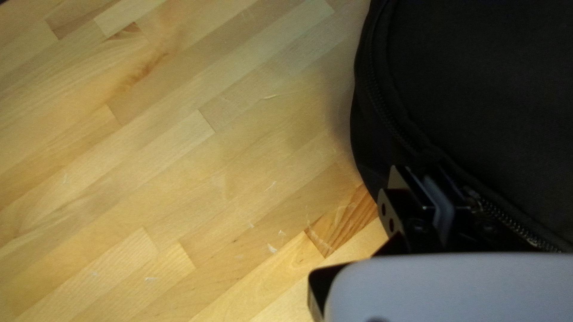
Checking: how far is pixel (x=23, y=163) from my camera right now?
[A] 27.5 centimetres
[B] 42.5 centimetres
A
Checking: how far is pixel (x=32, y=189) from my camera right now?
[A] 26.9 centimetres
[B] 13.0 centimetres
A
Checking: how far is pixel (x=97, y=147) from my camera right now?
[A] 10.7 centimetres
[B] 17.2 centimetres
[C] 27.5 centimetres
C
Checking: how far is pixel (x=548, y=281) from my camera right now?
[A] 3.5 centimetres
[B] 1.7 centimetres
[C] 7.3 centimetres
C
Checking: how far is pixel (x=464, y=233) from my camera right now?
[A] 11.7 centimetres
[B] 18.9 centimetres
A
Checking: how far is pixel (x=169, y=291) from my camera right now?
[A] 24.7 centimetres
[B] 14.4 centimetres
A
Is pixel (x=261, y=137) at less than 20 centimetres from the camera?
[A] No
[B] Yes
A
